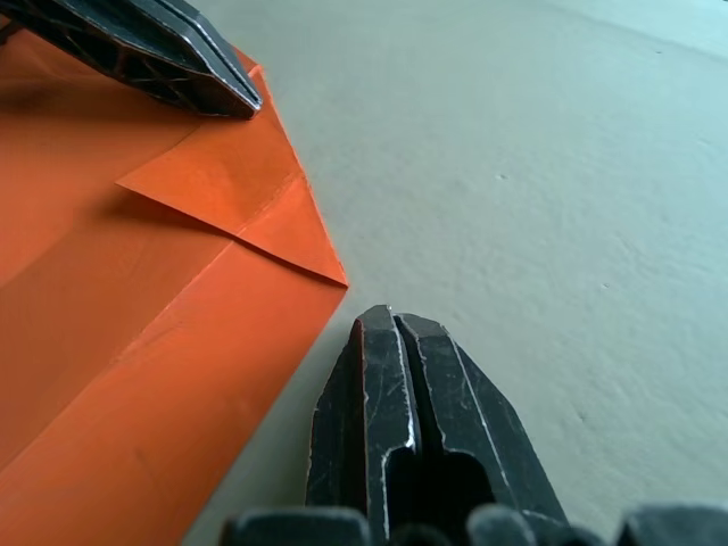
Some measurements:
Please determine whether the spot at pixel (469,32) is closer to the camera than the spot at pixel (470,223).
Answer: No.
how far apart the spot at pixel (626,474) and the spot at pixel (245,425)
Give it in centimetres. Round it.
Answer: 8
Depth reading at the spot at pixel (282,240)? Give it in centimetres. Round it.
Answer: 12
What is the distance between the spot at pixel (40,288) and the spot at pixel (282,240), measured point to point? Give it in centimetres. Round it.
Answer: 6
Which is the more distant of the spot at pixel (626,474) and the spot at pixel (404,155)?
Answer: spot at pixel (404,155)
